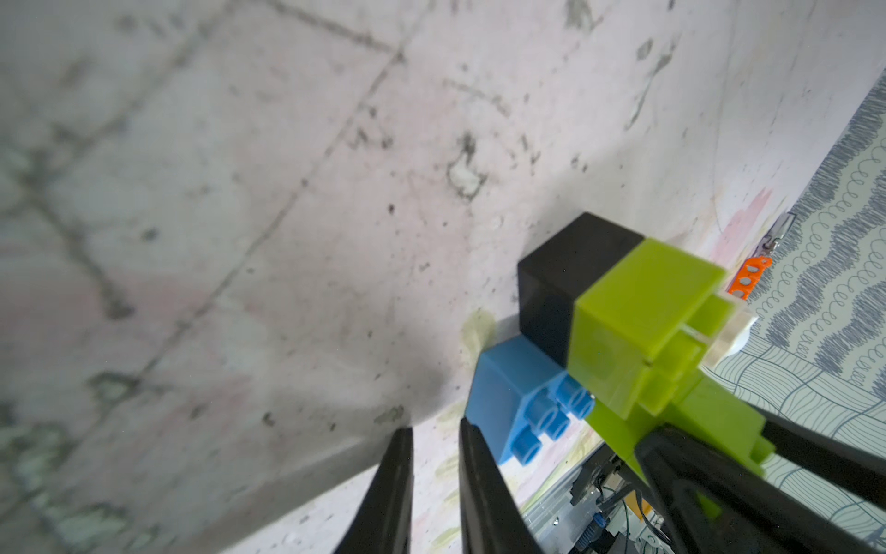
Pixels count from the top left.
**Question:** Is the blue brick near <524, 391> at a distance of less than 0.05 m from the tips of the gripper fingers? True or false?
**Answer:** True.

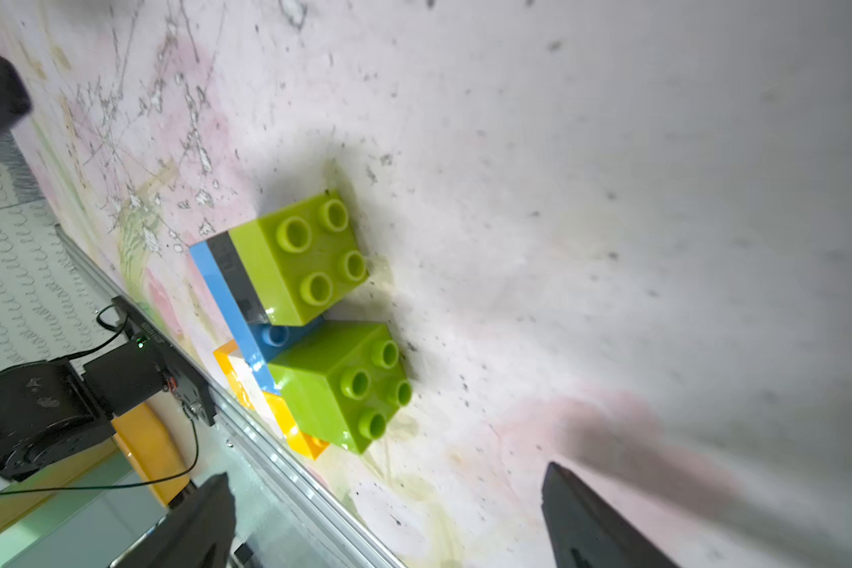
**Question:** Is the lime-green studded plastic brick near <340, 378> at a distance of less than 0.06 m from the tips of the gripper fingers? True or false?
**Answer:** True.

